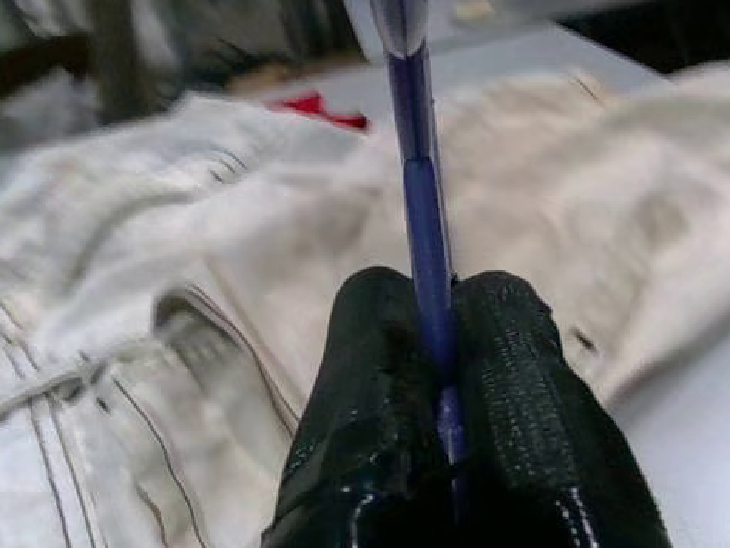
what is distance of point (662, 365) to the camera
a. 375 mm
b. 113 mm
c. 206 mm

c

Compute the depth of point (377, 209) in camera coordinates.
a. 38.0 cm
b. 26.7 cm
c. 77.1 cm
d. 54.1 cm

b

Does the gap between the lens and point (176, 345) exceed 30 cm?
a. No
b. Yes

a

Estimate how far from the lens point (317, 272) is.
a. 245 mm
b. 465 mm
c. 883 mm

a

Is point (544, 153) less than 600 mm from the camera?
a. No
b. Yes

b

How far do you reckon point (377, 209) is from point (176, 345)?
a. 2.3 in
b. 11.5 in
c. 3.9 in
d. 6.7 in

c

